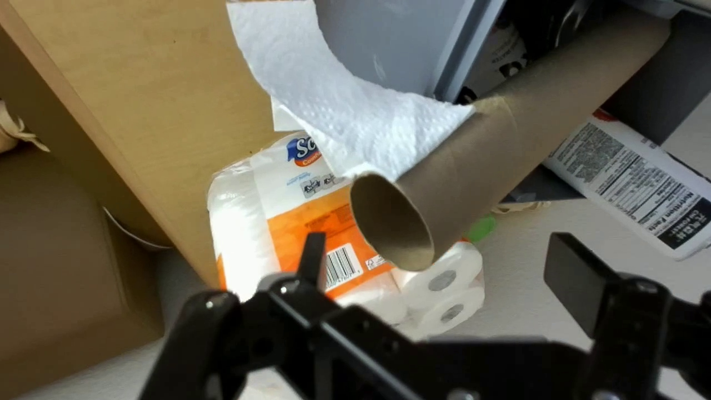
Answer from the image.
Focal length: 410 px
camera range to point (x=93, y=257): 27.1 in
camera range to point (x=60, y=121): 20.8 in
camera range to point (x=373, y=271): 18.5 in
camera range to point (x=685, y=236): 10.7 in
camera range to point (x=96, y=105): 19.3 in
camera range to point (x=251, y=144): 23.9 in
